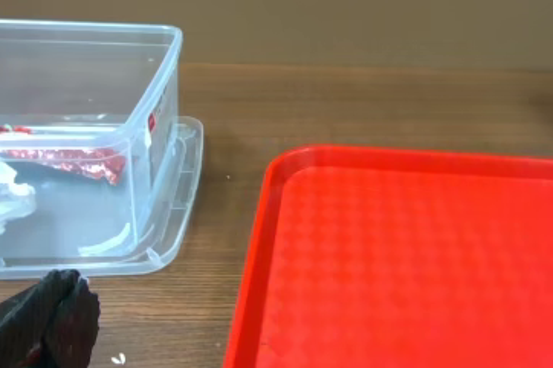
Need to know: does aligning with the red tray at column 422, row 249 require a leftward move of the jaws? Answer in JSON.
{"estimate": false}
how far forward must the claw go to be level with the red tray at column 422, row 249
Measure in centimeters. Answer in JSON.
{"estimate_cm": 20.3}
